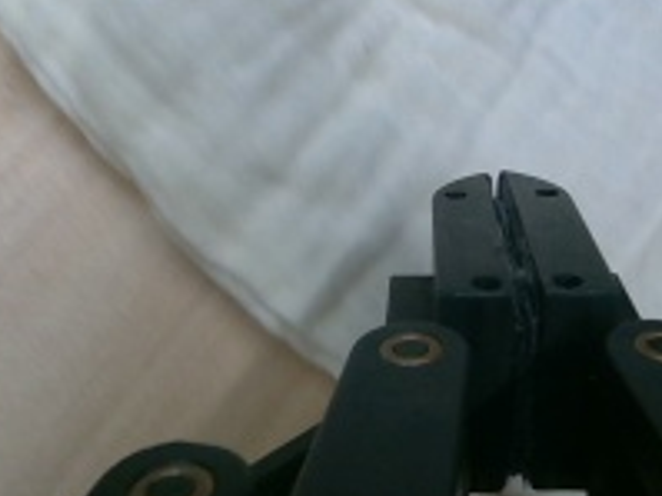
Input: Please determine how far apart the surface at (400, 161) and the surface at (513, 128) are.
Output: 2.2 centimetres
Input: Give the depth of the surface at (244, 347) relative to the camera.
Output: 11.1 centimetres
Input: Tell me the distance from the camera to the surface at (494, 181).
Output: 12.2 centimetres
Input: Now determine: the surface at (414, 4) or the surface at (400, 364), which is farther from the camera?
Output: the surface at (414, 4)
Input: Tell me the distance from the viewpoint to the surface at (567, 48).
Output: 13.1 centimetres
